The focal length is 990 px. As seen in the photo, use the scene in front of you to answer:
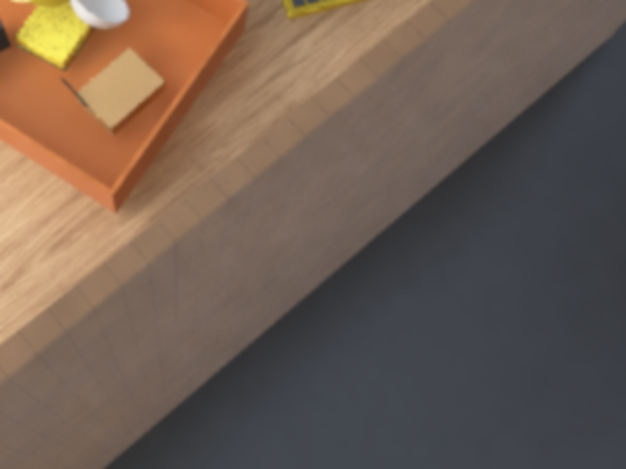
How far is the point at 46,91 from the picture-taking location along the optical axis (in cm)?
121.9

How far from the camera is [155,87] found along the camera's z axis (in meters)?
1.210

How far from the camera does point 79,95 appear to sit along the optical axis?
3.890ft

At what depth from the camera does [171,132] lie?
1225 millimetres

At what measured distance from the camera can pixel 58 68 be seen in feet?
4.032
